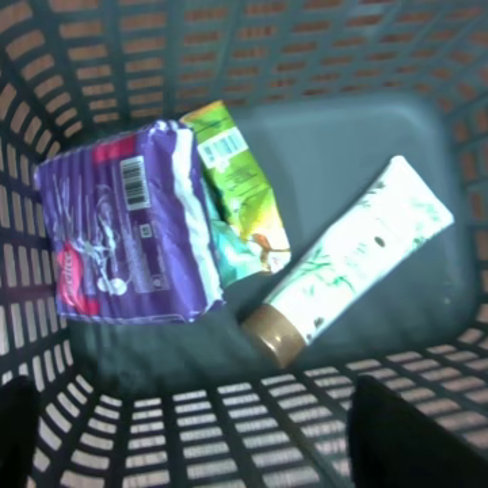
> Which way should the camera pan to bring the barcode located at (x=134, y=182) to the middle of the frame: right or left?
left
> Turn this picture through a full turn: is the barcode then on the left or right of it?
left
